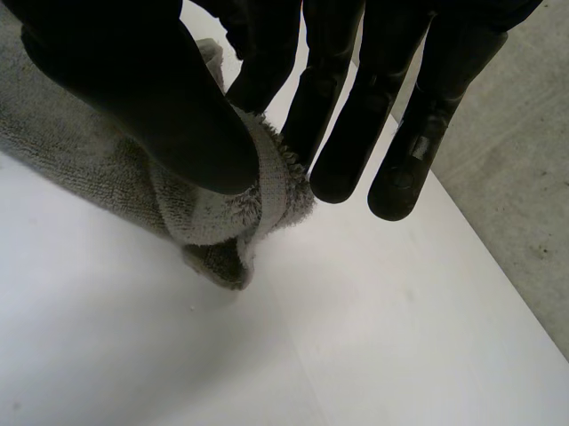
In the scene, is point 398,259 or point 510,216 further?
point 510,216

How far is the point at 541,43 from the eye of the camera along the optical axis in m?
0.603

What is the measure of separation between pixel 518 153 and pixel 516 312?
0.928 ft

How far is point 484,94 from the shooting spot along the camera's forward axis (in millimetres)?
671

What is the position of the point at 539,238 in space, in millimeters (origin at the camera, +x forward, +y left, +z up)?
(609, -453, -50)

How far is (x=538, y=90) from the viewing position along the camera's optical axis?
1.992ft

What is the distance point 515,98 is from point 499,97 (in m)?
0.027

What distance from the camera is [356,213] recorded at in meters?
0.470

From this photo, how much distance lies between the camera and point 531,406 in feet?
1.522

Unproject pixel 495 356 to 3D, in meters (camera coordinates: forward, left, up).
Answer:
(0.467, -0.289, -0.198)

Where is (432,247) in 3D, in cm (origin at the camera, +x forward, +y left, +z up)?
(53.6, -23.2, -5.7)

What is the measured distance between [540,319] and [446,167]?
1.066 feet

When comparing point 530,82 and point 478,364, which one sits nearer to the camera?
point 478,364

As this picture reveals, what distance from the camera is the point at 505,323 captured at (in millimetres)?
534

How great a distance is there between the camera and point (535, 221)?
2.012 feet

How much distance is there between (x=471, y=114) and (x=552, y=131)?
0.461ft

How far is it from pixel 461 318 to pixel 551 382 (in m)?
0.209

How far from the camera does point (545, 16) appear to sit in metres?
0.599

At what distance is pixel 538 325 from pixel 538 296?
4.9cm

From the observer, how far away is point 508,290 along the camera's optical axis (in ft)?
2.007

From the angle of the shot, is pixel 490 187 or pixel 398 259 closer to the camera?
pixel 398 259
